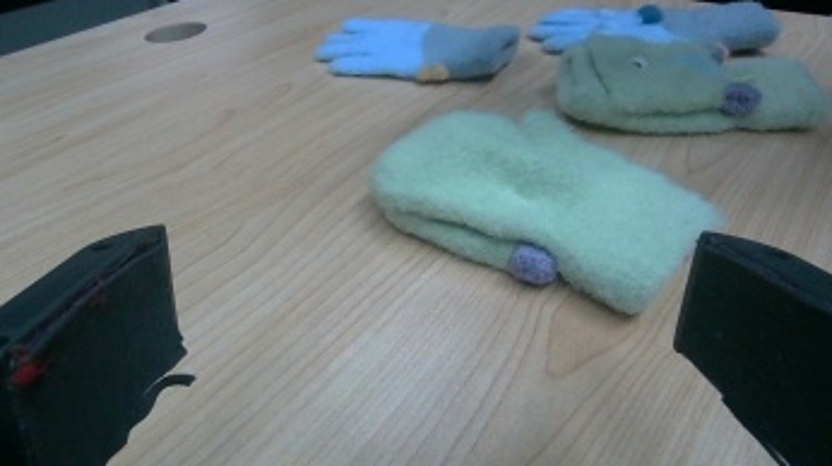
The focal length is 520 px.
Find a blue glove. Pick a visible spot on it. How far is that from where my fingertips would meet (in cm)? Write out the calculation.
Where the fingertips would meet: at (421, 265), depth ≈ 11.4 cm
Blue glove: at (422, 51), depth ≈ 32.1 cm
Ahead = object depth - fingertip depth = 32.1 - 11.4 = 20.7 cm
Right of the fingertips ≈ 1.8 cm
Down from the fingertips ≈ -11.8 cm
Straight-line distance = √(ahead² + right² + down²) = √(20.7² + 1.8² + (-11.8)²) = 23.9 cm
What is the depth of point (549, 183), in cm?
18.6
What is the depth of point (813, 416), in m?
0.066
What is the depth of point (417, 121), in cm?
27.4
